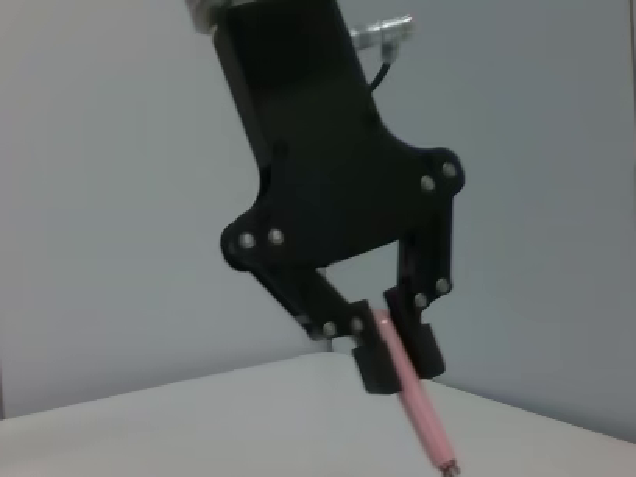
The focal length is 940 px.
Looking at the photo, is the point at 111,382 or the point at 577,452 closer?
the point at 577,452

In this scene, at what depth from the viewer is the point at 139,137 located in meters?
0.898

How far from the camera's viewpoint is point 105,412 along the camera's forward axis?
0.835 metres

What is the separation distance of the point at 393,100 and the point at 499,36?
0.144m

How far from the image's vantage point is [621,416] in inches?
27.05

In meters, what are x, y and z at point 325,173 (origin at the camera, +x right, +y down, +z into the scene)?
(0.002, -0.020, 0.295)

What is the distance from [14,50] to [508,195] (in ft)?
1.487

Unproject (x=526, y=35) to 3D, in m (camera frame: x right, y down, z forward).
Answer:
(0.157, -0.154, 0.709)

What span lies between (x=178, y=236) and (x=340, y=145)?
0.645 meters

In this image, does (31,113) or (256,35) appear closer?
(256,35)

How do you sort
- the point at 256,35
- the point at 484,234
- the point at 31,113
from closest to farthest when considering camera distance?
the point at 256,35 < the point at 484,234 < the point at 31,113

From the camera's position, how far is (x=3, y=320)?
853mm

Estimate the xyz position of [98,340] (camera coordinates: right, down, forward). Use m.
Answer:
(-0.206, 0.096, 0.894)

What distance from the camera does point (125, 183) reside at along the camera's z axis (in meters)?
0.896

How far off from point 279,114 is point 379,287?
62.7cm

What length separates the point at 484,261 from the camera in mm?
782

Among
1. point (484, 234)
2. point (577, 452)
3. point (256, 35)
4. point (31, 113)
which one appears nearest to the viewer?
point (256, 35)

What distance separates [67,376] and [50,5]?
1.120 ft

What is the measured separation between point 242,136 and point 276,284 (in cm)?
66.3

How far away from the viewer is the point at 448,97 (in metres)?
0.791

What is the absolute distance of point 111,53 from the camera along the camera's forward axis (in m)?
0.880

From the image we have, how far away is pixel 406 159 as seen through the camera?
0.981 feet

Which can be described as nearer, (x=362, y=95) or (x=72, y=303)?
(x=362, y=95)
